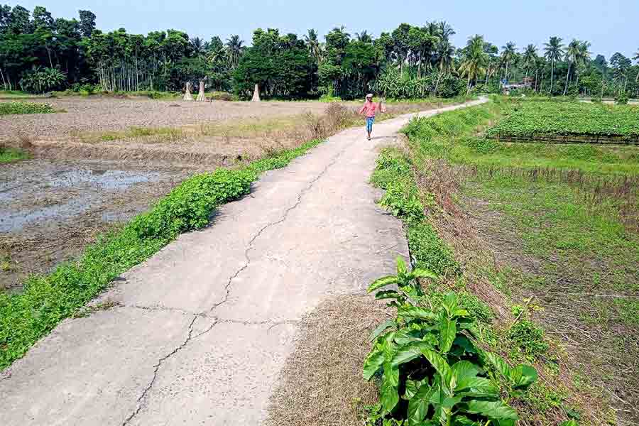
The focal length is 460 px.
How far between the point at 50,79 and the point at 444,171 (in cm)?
6756

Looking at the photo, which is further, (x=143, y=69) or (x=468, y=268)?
(x=143, y=69)

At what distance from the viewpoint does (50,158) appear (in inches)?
698

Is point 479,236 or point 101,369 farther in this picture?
point 479,236

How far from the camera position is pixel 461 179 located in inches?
595

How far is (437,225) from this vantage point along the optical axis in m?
8.65

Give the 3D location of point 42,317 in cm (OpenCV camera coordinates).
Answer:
(-279, 106, 468)

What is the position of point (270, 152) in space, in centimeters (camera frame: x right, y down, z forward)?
(-145, -181, 1388)

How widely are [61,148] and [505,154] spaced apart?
62.3ft

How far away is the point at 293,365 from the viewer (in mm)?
4031

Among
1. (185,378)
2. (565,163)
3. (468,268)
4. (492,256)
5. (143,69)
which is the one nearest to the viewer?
(185,378)

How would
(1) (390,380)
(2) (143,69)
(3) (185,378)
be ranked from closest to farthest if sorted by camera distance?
1. (1) (390,380)
2. (3) (185,378)
3. (2) (143,69)

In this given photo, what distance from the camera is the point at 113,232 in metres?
8.83

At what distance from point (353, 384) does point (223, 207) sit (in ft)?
17.5

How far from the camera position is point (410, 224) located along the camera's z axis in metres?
7.88

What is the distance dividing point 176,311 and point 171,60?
79335 millimetres

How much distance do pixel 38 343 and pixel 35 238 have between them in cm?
537

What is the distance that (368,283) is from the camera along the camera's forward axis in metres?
5.53

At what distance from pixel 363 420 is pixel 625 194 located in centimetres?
1367

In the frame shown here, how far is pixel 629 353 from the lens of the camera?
588 centimetres

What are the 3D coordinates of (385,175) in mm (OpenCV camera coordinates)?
(1452, -824, 10273)

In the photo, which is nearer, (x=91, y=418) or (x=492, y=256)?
(x=91, y=418)

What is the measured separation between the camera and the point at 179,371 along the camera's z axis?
156 inches
